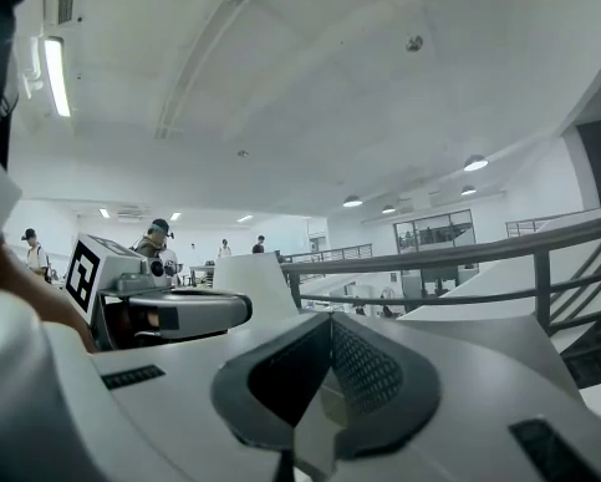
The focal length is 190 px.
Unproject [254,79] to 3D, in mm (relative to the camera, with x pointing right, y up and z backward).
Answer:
(-795, 2414, -2297)

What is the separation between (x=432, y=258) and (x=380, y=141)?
4.35m

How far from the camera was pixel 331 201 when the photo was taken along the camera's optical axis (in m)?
6.45

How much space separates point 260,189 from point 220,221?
2530 mm

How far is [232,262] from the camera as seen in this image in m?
0.46

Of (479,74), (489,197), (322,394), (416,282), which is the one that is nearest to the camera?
(322,394)

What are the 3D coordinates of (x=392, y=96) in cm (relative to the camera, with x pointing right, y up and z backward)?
(161.5, 265.3, -261.6)

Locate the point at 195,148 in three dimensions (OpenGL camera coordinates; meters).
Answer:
(-2.388, 1.973, -3.750)

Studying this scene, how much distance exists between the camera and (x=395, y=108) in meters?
2.92

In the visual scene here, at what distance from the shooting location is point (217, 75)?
210.7 centimetres

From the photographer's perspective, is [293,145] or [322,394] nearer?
[322,394]

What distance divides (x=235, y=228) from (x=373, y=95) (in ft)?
21.20

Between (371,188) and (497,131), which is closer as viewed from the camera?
(497,131)

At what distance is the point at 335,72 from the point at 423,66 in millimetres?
1464

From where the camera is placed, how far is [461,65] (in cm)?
159.6

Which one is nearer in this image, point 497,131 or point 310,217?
point 497,131

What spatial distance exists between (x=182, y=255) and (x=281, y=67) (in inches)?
290.88

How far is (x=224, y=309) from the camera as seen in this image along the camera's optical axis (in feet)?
0.47

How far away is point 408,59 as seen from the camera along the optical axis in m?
1.79

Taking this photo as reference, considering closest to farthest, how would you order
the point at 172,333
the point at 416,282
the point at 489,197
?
the point at 172,333, the point at 489,197, the point at 416,282

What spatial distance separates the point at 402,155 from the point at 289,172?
3251 millimetres

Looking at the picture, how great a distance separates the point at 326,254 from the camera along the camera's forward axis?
6.77 m

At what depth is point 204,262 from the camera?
7258mm
